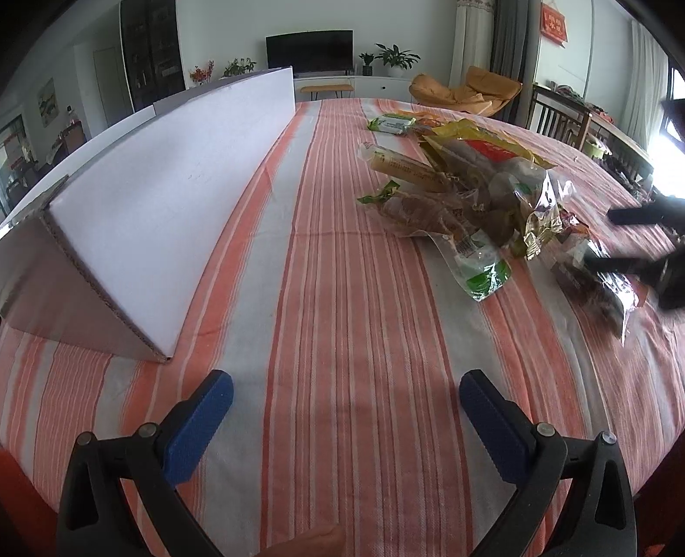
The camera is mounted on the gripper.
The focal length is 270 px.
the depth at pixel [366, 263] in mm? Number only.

158

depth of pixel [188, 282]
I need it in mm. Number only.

136

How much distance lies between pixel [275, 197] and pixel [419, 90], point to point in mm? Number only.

1948

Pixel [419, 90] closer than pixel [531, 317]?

nope

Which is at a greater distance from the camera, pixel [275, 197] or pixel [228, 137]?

pixel [275, 197]

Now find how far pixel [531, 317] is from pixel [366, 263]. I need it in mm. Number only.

106

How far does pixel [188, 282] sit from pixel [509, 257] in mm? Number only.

208

